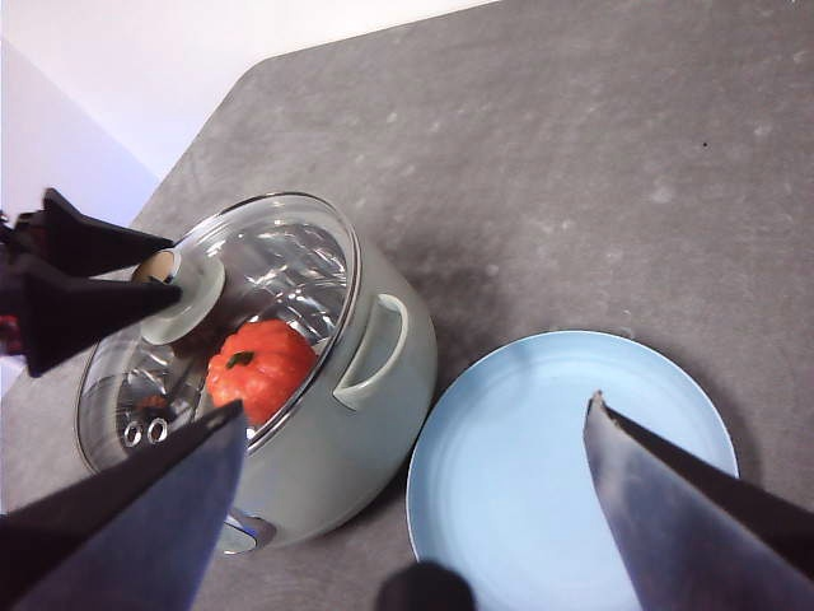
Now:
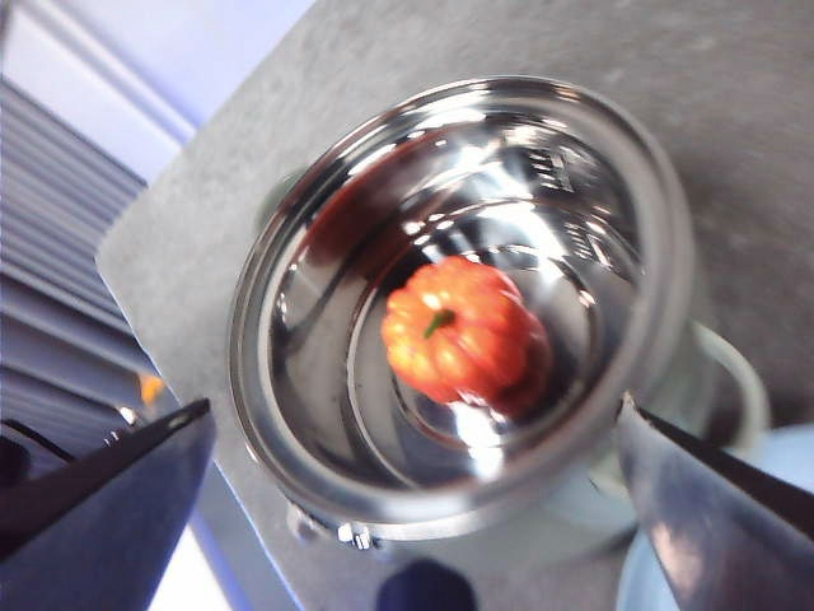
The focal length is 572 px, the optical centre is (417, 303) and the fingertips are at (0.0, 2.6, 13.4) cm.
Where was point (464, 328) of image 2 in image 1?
[259, 359]
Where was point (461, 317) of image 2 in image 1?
[257, 354]
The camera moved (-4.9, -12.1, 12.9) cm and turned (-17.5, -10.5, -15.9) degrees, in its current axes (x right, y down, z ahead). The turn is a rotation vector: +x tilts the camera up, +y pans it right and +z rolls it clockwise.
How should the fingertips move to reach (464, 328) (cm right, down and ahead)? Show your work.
In image 1: (259, 359)
Lens distortion: small
Corrected for the turn = (259, 359) rotated by (17.5, 10.5, 15.9) degrees = (379, 154)
Disparity in y = 154 - 328 = -174 px
Pixels from centre = 154 - 303 = -149 px
Depth = (focal length · move down - pixels from centre · move ahead) / disparity = (572 · (-12.1) - (-149) · 12.9) / (-174) = (-6921.2 - (-1922.1)) / (-174) = -4999.1 / (-174) = 28.7 cm
Right of the camera = (x - centre x) · depth / focal length = (464 - 417) · 28.7 / 572 = 2.4 cm
Down from the camera = (y - centre y) · depth / focal length = (328 - 303) · 28.7 / 572 = 1.3 cm
Offset = (right, down, depth) - fingertips = (2.4, 1.3, 28.7) - (0.0, 2.6, 13.4) = (2.4, -1.3, 15.3) cm
Between the fingers? no
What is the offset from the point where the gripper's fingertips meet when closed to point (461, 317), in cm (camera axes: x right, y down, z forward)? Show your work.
In image 1: (257, 354)
Lens distortion: small
Corrected for the turn = (257, 354) rotated by (17.5, 10.5, 15.9) degrees = (379, 149)
Disparity in y = 149 - 317 = -168 px
Pixels from centre = 149 - 303 = -154 px
Depth = (focal length · move down - pixels from centre · move ahead) / disparity = (572 · (-12.1) - (-154) · 12.9) / (-168) = (-6921.2 - (-1986.6)) / (-168) = -4934.6 / (-168) = 29.4 cm
Right of the camera = (x - centre x) · depth / focal length = (461 - 417) · 29.4 / 572 = 2.3 cm
Down from the camera = (y - centre y) · depth / focal length = (317 - 303) · 29.4 / 572 = 0.7 cm
Offset = (right, down, depth) - fingertips = (2.3, 0.7, 29.4) - (0.0, 2.6, 13.4) = (2.3, -1.9, 16.0) cm
Between the fingers? no
